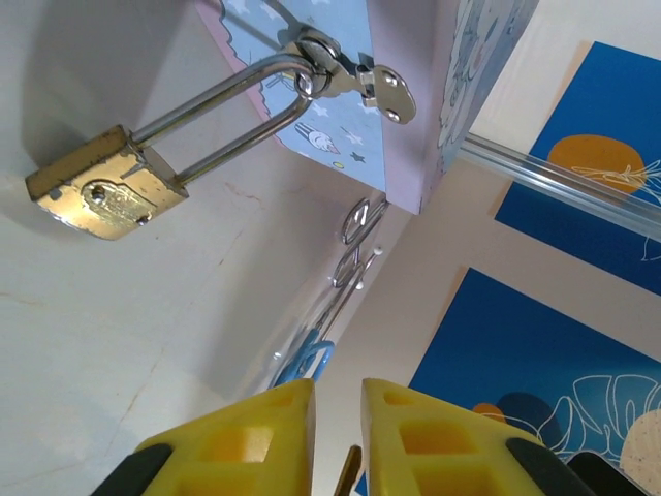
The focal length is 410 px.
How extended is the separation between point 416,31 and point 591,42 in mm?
633

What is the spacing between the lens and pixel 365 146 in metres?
0.140

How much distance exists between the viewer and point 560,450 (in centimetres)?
61.5

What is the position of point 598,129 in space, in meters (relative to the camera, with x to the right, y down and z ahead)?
(0.438, -0.193, 0.659)

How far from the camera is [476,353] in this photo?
26.69 inches

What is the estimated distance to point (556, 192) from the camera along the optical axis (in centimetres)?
77.6

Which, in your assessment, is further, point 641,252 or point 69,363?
point 641,252

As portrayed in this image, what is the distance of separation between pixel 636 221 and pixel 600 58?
331 millimetres

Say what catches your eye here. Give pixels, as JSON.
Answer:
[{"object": "key", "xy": [351, 468]}]

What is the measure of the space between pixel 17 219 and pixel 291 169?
0.136 m

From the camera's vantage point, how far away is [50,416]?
0.460 ft

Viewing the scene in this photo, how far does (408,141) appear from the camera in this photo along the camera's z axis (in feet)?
0.388

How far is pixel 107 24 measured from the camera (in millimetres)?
96

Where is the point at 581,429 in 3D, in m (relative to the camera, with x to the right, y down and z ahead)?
(0.390, 0.283, 0.624)

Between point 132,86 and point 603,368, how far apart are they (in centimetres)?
78.0

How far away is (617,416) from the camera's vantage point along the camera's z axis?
2.063ft

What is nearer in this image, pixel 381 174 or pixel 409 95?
pixel 409 95
